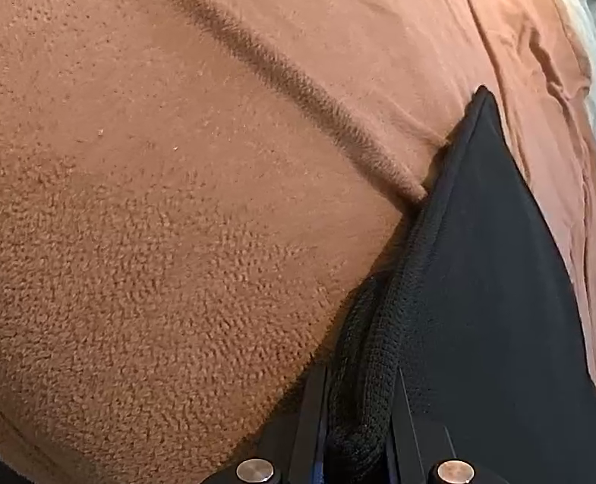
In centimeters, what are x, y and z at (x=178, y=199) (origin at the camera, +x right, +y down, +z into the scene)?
(-2.9, -1.0, 11.0)

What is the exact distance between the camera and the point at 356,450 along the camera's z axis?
0.086 metres

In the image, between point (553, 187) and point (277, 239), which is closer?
point (277, 239)

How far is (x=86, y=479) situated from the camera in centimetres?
8.7

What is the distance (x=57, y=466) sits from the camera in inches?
3.40

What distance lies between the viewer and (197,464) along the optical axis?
0.319 ft

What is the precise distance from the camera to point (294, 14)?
17.4 cm

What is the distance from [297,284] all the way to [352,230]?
3.7 centimetres

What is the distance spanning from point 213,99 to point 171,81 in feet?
0.047

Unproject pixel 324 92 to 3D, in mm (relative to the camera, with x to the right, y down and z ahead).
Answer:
(9, -52, 159)

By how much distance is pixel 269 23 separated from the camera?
0.525 feet

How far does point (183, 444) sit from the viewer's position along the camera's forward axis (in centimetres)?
9.6

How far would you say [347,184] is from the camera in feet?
0.539

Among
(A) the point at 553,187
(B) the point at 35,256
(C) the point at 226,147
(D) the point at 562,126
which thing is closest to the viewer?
(B) the point at 35,256

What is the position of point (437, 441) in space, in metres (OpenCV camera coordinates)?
(0.028, 0.041, 0.086)

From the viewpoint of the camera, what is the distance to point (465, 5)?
1.426ft

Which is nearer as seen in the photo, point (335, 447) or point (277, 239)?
point (335, 447)

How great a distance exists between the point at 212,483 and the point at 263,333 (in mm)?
50

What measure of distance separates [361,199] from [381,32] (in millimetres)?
121

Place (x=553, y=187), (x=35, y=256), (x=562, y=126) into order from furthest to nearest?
(x=562, y=126) → (x=553, y=187) → (x=35, y=256)

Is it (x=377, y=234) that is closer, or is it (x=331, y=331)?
(x=331, y=331)

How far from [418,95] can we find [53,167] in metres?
0.211
